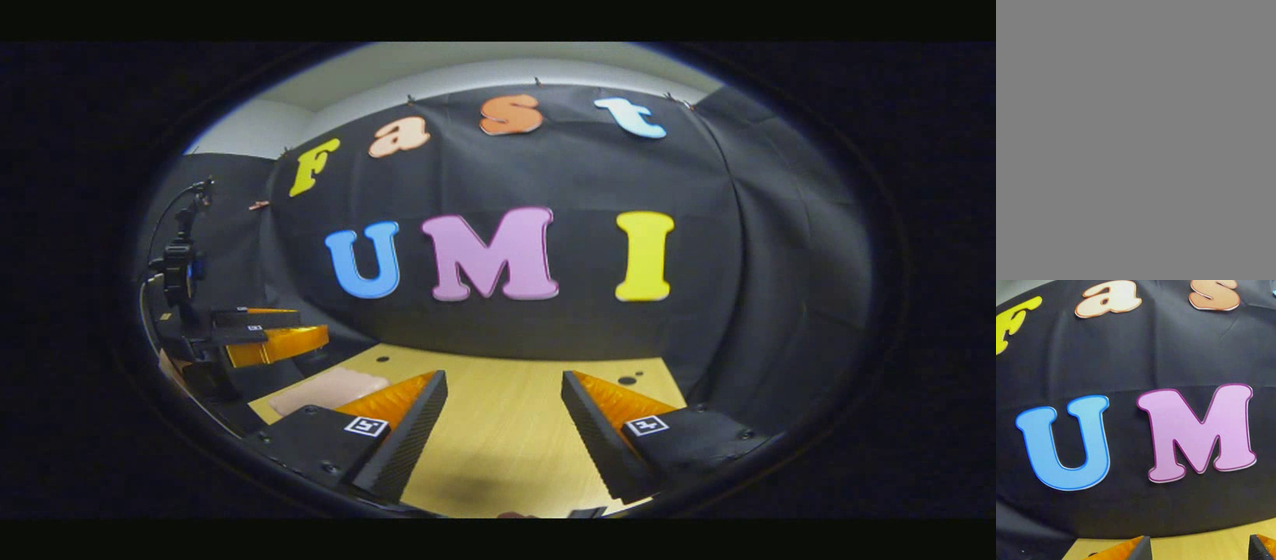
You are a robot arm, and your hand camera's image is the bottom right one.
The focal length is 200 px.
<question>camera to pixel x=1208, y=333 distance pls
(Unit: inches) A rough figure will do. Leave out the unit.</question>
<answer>24</answer>
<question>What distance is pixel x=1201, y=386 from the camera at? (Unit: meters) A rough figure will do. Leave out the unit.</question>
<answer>0.61</answer>
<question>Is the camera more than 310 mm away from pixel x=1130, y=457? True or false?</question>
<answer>true</answer>
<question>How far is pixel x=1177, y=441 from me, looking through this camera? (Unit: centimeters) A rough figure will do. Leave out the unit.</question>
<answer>61</answer>
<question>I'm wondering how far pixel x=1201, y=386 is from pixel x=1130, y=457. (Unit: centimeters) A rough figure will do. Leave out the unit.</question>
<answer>34</answer>
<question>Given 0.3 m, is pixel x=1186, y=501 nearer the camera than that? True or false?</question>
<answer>false</answer>
